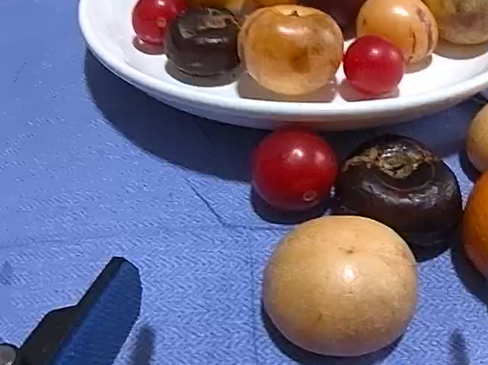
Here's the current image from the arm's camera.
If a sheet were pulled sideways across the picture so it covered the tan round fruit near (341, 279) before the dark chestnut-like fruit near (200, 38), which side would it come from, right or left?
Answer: Right
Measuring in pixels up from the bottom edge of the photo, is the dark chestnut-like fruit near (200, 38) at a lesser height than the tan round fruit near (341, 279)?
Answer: No
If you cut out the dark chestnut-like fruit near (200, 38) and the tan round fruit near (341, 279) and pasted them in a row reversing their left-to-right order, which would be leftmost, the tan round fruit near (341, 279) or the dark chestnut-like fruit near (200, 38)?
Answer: The tan round fruit
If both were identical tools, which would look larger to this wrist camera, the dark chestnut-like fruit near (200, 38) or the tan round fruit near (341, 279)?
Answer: The tan round fruit
